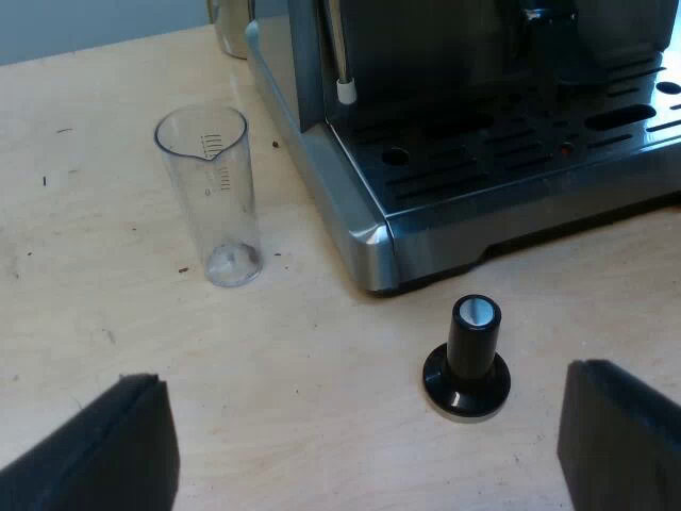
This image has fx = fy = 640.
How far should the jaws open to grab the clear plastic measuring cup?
4.3 centimeters.
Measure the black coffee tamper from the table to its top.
6.8 centimeters.
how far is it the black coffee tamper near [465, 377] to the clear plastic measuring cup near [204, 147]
20.6 centimeters.
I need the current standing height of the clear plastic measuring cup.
11.2 centimeters.
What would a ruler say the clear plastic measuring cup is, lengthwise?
11.9 centimeters.
